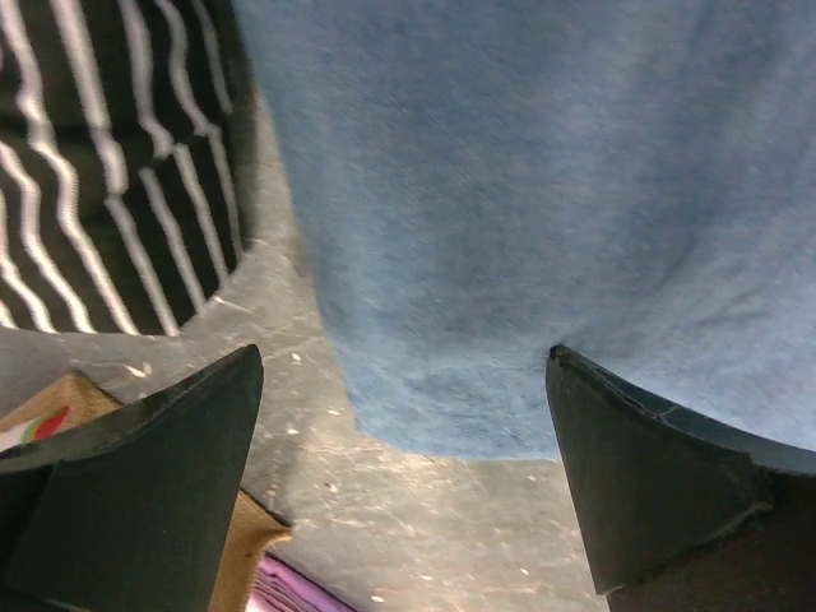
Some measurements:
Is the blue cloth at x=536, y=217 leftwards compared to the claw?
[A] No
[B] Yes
A
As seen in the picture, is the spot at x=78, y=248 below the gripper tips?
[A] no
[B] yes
A
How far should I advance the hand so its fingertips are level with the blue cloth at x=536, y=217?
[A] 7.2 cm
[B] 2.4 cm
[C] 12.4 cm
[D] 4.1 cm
B
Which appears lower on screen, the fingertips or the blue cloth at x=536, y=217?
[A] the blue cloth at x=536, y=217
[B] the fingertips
B
